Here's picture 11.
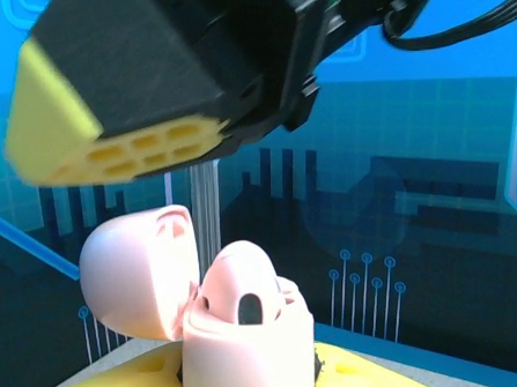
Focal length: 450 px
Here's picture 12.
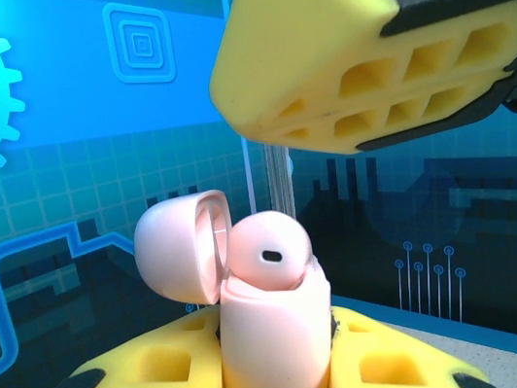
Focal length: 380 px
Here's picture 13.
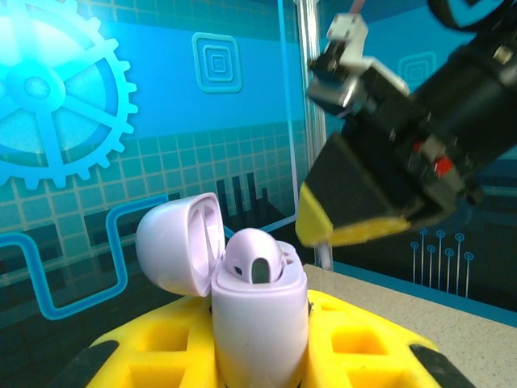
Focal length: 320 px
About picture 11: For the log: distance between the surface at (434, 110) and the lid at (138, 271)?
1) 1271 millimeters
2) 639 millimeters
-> 2
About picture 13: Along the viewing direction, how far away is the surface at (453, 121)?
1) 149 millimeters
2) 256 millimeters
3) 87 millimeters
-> 1
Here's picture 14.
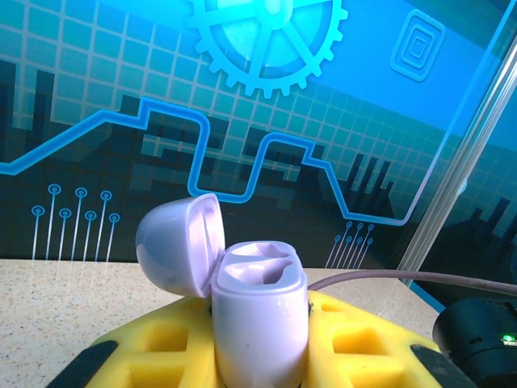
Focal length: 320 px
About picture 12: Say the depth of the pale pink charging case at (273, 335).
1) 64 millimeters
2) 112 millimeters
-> 1
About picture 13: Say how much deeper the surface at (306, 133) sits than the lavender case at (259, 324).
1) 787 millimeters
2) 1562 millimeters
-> 1
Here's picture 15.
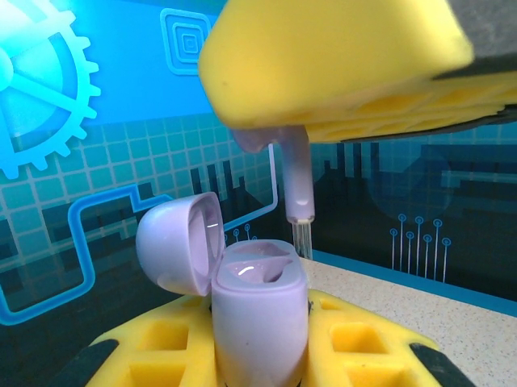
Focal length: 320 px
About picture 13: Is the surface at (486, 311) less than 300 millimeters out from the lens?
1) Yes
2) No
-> 2
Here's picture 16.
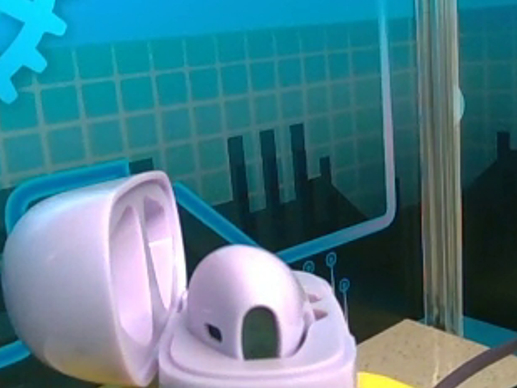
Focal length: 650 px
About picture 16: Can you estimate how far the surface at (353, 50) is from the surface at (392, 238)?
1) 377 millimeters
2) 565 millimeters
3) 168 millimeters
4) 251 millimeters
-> 4
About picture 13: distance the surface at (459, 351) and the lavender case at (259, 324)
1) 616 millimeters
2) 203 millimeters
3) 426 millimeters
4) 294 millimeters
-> 1
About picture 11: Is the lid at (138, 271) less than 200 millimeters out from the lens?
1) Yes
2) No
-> 1
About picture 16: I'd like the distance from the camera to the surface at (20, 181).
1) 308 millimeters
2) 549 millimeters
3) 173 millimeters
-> 2
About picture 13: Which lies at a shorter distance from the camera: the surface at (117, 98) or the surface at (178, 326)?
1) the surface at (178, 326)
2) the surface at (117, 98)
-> 1
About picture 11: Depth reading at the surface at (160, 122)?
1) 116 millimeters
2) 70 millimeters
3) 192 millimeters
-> 1
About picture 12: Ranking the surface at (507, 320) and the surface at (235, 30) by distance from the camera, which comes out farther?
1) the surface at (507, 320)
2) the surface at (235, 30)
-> 1
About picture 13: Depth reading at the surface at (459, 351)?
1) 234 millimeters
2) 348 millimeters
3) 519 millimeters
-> 3
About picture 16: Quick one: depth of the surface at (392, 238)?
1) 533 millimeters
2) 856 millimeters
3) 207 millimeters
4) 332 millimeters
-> 2
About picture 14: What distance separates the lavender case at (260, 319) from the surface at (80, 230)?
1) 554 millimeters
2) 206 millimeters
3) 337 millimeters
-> 1
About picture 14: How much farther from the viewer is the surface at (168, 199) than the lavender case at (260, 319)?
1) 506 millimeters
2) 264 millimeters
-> 1
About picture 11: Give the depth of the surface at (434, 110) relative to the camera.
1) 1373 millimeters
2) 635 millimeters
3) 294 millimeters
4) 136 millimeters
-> 2
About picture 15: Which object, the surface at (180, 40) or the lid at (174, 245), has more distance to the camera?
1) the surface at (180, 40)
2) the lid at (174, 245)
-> 1
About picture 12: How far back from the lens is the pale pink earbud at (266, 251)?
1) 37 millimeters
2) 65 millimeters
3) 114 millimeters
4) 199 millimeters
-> 2
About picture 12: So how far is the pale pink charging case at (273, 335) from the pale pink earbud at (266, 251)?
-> 14 millimeters
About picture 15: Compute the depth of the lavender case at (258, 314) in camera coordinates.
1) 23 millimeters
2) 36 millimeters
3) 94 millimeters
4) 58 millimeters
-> 4
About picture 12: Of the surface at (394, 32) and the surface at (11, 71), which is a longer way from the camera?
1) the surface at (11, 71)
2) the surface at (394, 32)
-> 1
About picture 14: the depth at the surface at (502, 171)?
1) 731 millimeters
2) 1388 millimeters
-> 1
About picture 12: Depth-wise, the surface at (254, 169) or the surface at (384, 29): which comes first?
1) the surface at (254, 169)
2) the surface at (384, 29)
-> 2
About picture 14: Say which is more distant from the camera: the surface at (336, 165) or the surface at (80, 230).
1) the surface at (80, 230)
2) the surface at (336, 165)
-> 2
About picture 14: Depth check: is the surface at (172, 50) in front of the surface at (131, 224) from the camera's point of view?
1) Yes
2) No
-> 1
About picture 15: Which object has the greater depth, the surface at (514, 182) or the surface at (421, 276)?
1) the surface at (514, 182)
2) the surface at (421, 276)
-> 2
